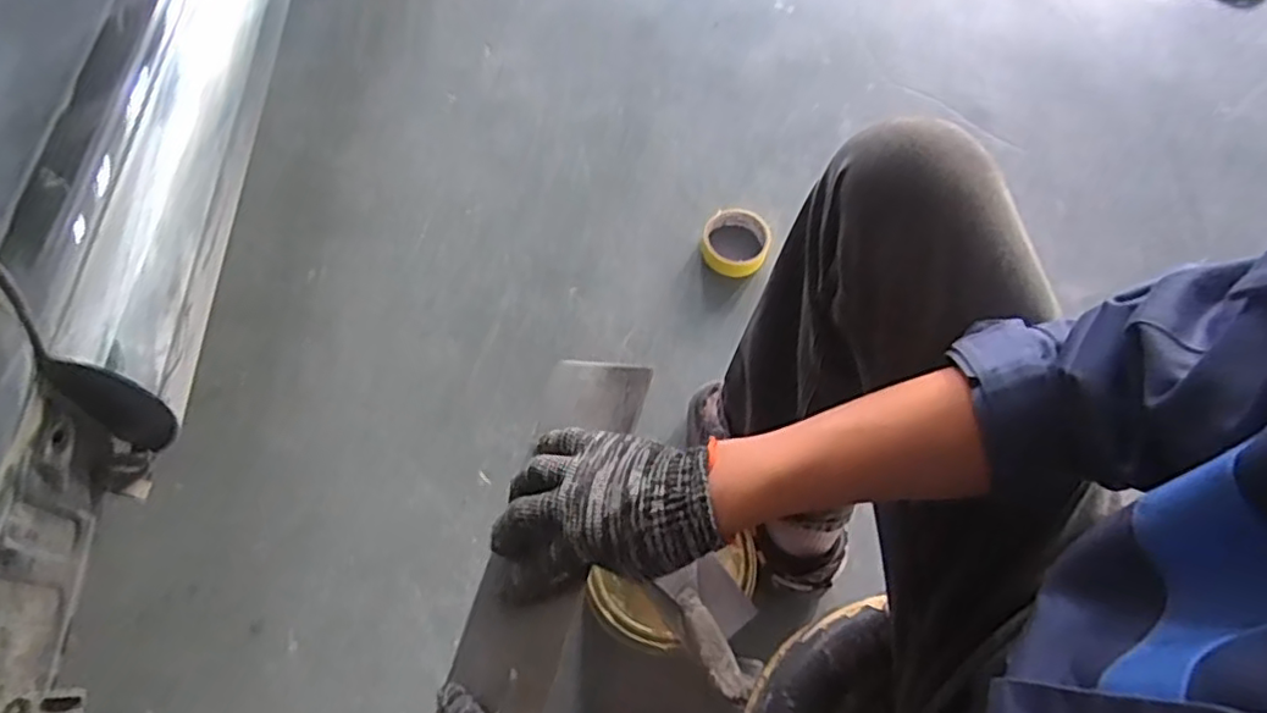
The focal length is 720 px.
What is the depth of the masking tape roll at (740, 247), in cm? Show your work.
Edge pixels: (700, 242), (771, 242)
Physical size ≈ 9.6 cm
Size in the image = 771 - 700 = 71 px
Distance from the camera = focal length · physical size / size in the image = 720 · 9.6 / 71 = 97.4 cm
